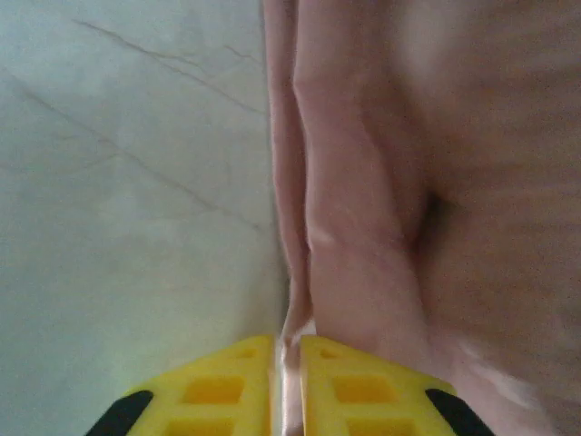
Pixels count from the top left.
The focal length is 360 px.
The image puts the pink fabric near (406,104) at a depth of 89 millimeters.
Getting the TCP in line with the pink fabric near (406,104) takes 29 millimeters to the right and 59 millimeters up.
